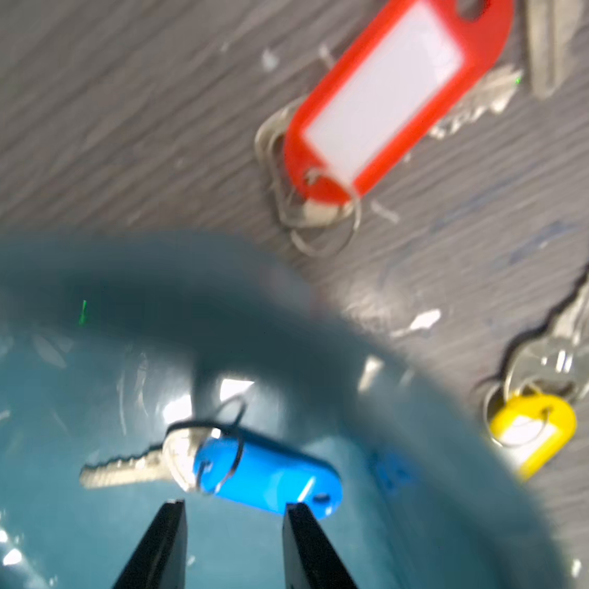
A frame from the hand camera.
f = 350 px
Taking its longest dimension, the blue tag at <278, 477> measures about 4.9 centimetres.
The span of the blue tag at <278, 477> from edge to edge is 2.0 centimetres.
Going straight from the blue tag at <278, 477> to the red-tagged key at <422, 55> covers 10.5 centimetres.
